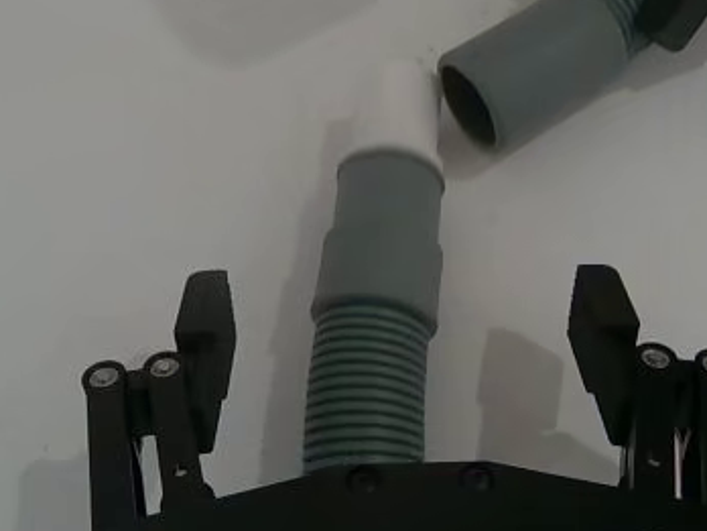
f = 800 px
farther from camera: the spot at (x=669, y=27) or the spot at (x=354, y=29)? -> spot at (x=354, y=29)
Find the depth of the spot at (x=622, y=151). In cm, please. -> 21.2
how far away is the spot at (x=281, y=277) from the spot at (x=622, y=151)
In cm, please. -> 9.8
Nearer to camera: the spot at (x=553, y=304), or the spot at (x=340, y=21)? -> spot at (x=553, y=304)
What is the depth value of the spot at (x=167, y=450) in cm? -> 13.7
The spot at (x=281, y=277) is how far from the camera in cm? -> 21.7
